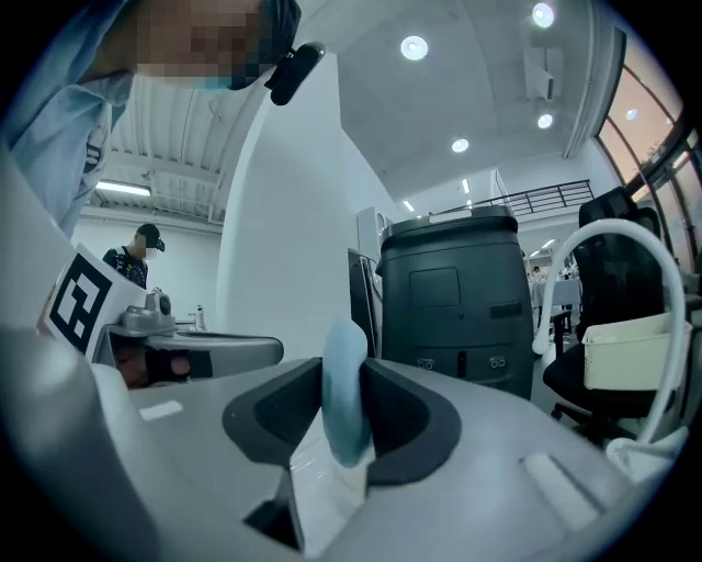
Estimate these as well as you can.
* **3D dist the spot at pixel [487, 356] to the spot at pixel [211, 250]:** 440.6 cm
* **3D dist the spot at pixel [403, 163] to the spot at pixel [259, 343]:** 606.3 cm
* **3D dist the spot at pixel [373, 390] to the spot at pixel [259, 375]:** 6.3 cm
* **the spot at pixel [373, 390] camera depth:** 8.6 cm
